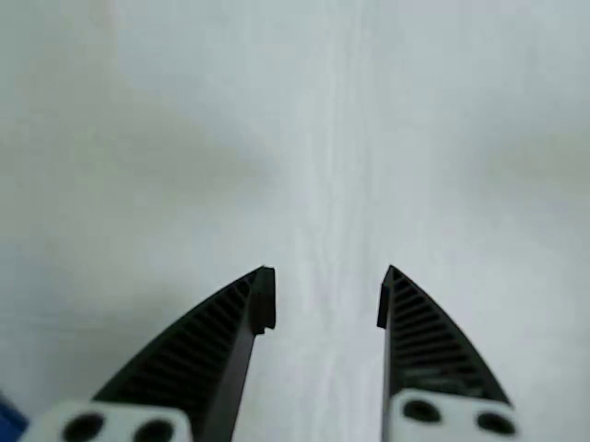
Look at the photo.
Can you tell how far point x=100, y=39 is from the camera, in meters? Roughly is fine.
About 0.19 m.
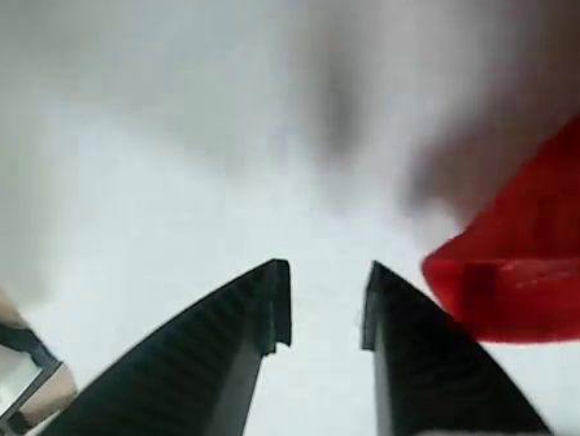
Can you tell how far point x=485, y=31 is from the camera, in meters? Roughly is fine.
About 0.11 m.
